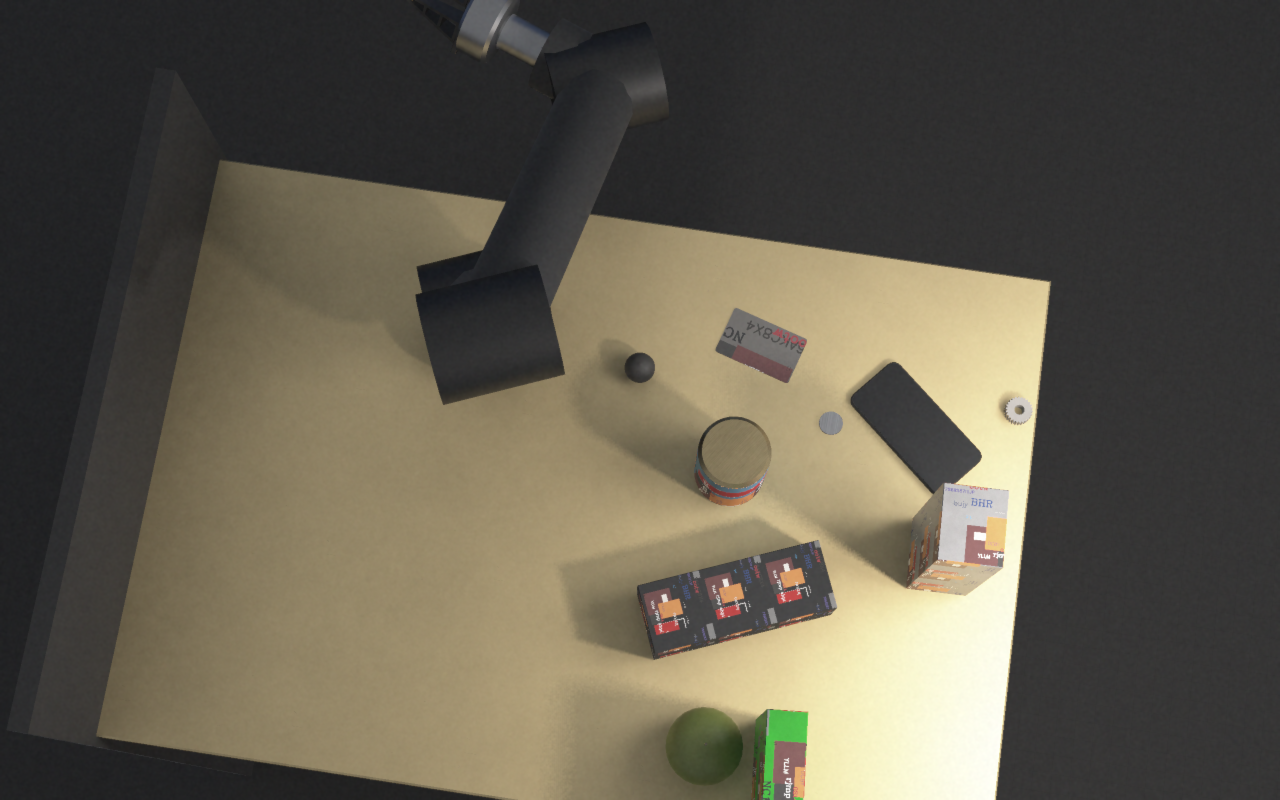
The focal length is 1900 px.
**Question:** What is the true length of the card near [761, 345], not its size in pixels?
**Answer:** Around 0.3 ft, longest side.

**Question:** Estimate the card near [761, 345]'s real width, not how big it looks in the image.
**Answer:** 0.2 ft, roughly.

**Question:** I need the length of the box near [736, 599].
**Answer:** Maybe 0.6 ft.

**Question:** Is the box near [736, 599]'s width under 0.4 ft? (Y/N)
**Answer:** Y

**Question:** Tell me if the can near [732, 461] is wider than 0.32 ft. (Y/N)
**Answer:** N

